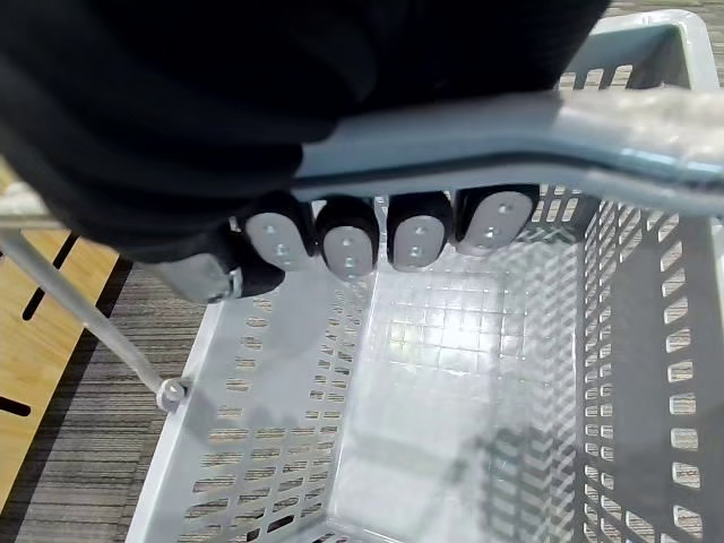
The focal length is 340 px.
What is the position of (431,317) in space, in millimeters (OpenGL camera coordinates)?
(82, -34, -358)

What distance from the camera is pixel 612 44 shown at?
0.557 feet

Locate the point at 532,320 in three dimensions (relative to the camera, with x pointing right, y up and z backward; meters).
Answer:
(0.170, -0.034, -0.325)

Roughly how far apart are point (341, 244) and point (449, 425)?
295 mm

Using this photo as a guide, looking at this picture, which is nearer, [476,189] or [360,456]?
[476,189]

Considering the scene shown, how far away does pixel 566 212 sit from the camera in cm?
32.4

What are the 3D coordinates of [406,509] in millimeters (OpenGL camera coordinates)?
(49, -204, -310)

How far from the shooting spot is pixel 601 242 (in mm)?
269

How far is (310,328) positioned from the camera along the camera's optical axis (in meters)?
0.286

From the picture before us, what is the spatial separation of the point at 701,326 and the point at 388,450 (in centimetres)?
26.3

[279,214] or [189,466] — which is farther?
[189,466]

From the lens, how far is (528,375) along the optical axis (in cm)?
31.4

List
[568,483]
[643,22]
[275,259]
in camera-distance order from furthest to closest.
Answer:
[568,483], [643,22], [275,259]

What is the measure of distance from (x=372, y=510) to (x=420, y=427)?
0.087 meters

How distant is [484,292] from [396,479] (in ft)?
0.656

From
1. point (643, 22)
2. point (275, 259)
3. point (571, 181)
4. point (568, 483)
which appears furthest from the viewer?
point (568, 483)

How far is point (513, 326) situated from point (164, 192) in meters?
0.335

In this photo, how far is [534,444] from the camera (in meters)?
0.298

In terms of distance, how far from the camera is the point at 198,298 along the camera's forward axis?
0.093 metres

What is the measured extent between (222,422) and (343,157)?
199 mm

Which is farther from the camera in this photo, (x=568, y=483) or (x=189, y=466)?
(x=568, y=483)

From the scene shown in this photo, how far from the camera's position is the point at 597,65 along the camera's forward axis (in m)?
0.179

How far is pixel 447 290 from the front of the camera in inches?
14.23
